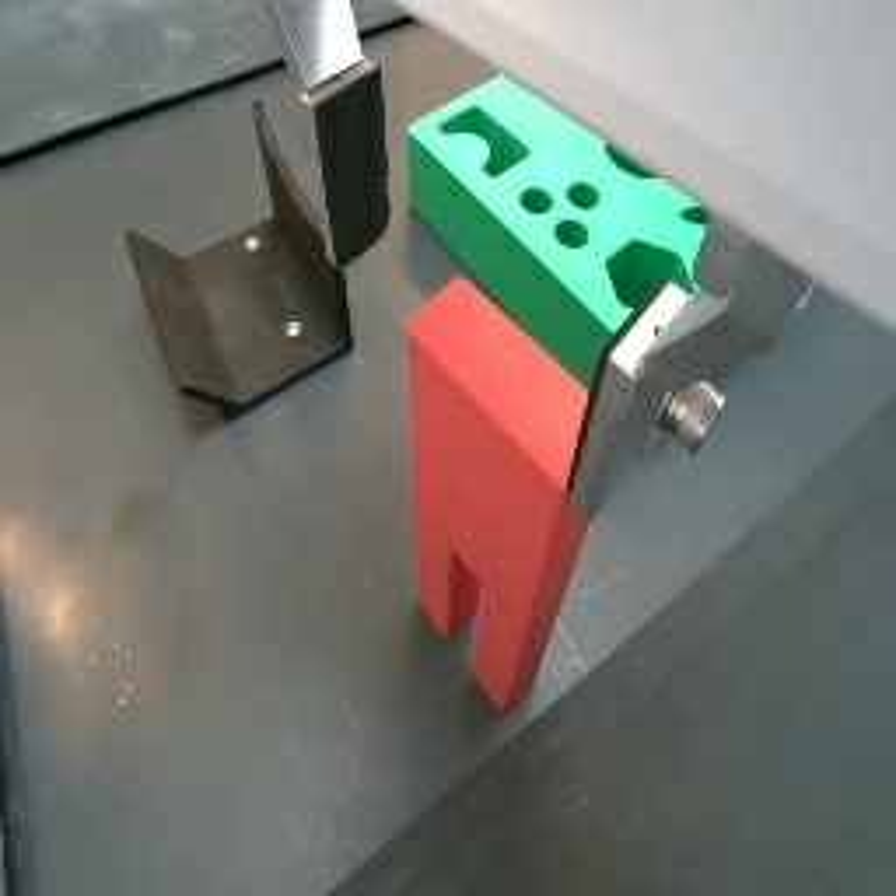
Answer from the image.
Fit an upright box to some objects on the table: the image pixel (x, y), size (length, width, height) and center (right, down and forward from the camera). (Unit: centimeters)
- black metal bracket: [239, 320]; [11.6, 10.3, 5.1]; [-13.5, -7.9, 34.9] cm

